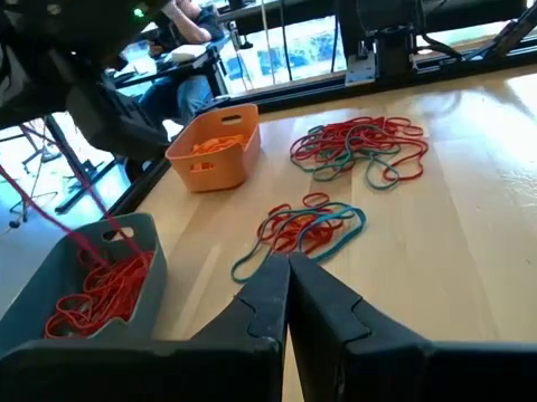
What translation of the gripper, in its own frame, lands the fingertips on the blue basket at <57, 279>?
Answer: left 0.195 m, down 0.125 m, forward 0.193 m
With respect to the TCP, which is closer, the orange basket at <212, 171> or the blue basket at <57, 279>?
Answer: blue basket
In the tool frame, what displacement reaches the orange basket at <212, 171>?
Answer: left 0.066 m, down 0.060 m, forward 0.344 m
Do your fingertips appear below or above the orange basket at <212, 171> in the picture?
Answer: below
